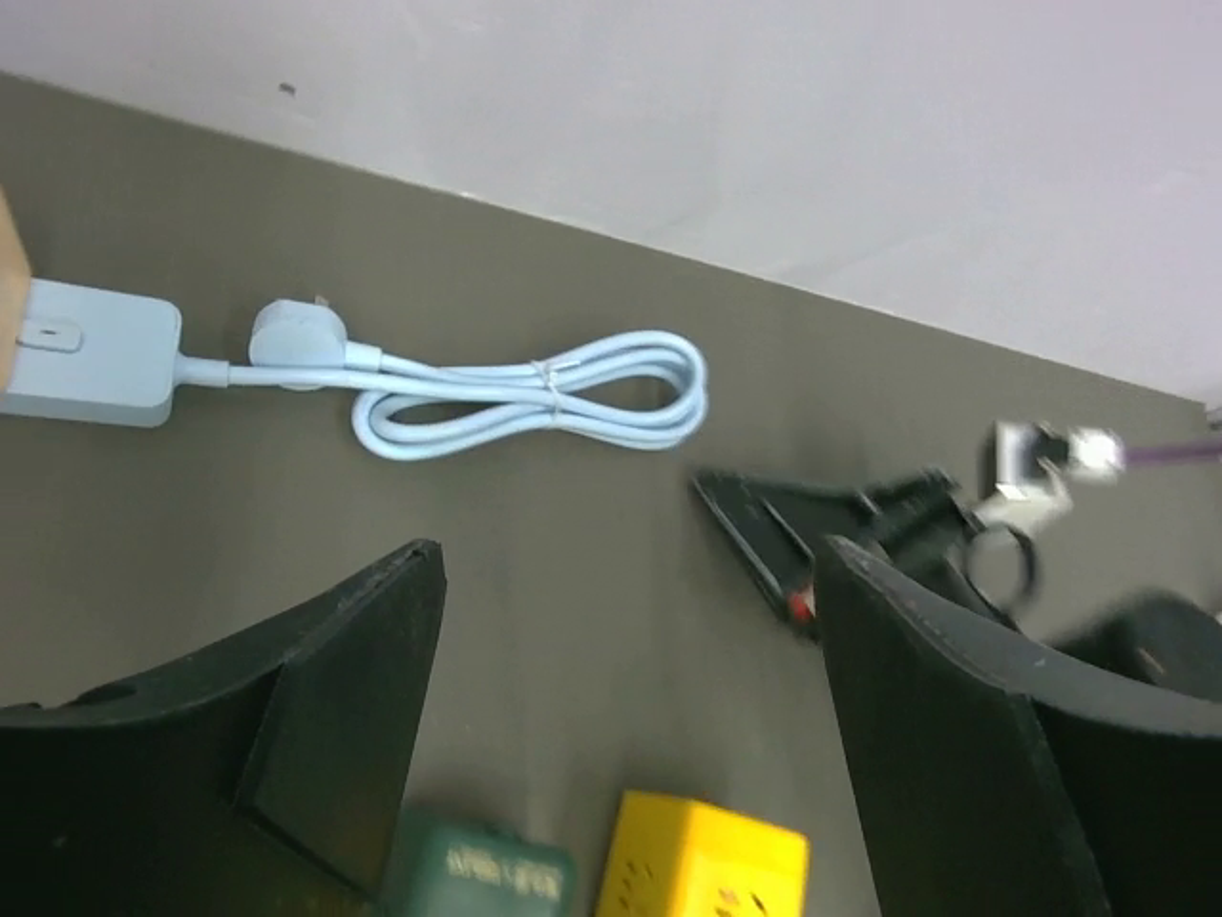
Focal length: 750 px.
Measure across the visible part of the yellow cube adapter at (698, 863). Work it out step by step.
True size ≈ 7.7 cm
Endpoints: (611, 853), (804, 877)
Size in the image = √((804 - 611)² + (877 - 853)²) = 194 px
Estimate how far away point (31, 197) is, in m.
0.29
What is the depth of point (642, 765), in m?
0.33
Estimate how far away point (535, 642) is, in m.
0.33
